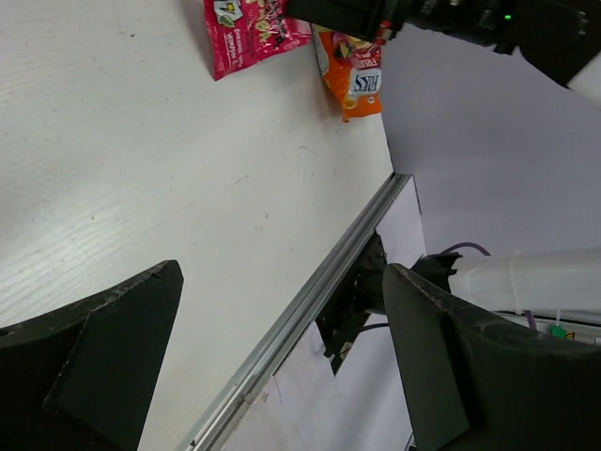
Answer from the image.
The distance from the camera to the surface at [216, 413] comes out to 34.0 centimetres.
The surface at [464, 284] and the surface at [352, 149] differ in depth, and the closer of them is the surface at [464, 284].
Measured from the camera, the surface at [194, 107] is 31.0 centimetres away.
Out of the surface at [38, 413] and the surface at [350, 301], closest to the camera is the surface at [38, 413].
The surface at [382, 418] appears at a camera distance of 66.3 centimetres.
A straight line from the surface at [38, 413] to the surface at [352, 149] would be 50.5 centimetres long.
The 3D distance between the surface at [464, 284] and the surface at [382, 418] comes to 37.1 centimetres.
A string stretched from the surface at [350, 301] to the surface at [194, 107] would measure 33.4 centimetres.
